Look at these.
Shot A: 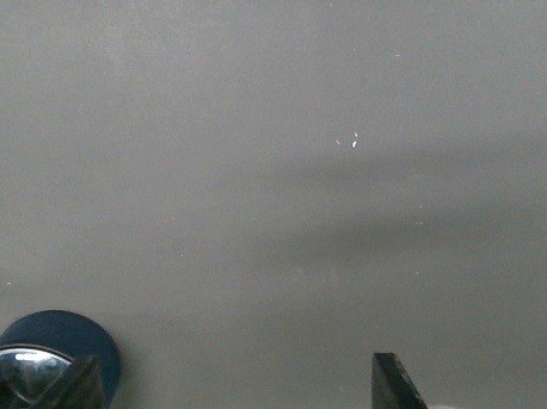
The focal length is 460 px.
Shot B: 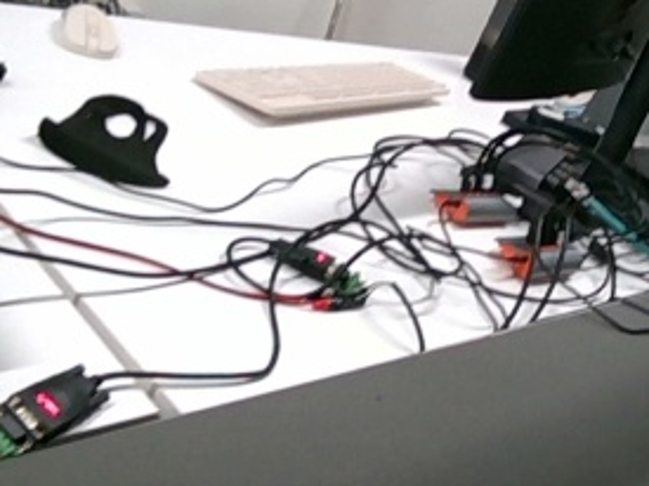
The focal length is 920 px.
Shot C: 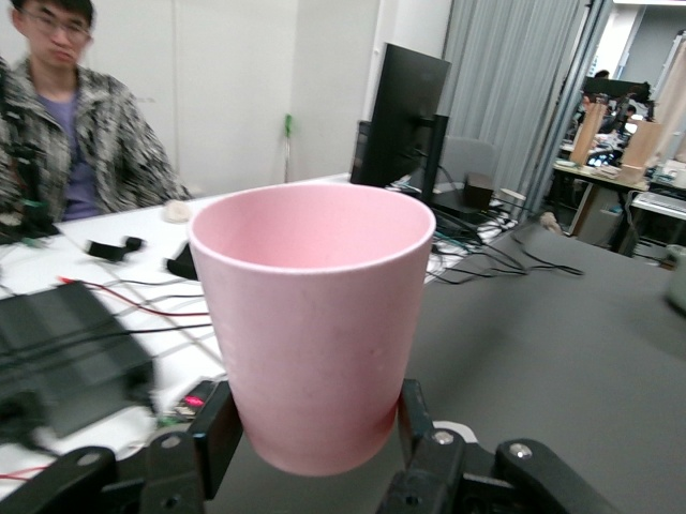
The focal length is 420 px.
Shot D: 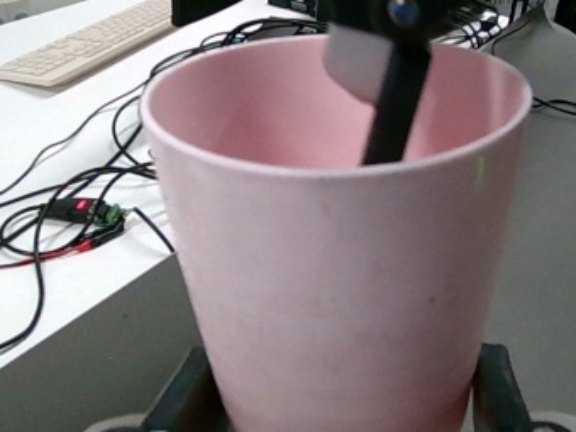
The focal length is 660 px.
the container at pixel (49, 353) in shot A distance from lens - 0.51 m
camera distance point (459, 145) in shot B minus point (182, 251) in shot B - 0.45 m
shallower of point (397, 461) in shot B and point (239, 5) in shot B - point (397, 461) in shot B
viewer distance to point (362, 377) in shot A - 0.62 m
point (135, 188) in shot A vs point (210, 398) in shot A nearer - point (135, 188) in shot A
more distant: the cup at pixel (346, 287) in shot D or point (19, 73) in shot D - point (19, 73) in shot D
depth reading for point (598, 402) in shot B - 0.79 m
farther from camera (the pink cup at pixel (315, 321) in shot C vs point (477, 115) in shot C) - point (477, 115) in shot C
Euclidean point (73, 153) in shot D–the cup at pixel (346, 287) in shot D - 0.86 m
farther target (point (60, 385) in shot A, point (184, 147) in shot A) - point (184, 147) in shot A
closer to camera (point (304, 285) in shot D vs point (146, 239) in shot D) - point (304, 285) in shot D
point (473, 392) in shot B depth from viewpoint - 0.74 m
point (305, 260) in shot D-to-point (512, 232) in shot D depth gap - 0.66 m
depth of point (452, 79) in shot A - 0.51 m
